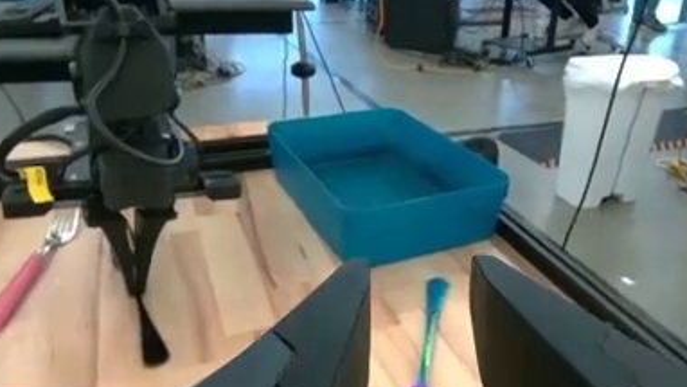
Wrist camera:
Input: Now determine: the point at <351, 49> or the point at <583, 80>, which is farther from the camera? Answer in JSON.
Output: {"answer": "point at <351, 49>"}
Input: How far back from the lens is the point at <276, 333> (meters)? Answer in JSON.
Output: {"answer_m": 0.07}
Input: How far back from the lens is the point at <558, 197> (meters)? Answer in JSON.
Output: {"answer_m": 2.50}
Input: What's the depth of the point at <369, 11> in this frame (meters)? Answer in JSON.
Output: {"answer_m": 5.38}
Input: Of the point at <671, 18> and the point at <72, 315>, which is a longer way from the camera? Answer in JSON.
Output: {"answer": "point at <671, 18>"}
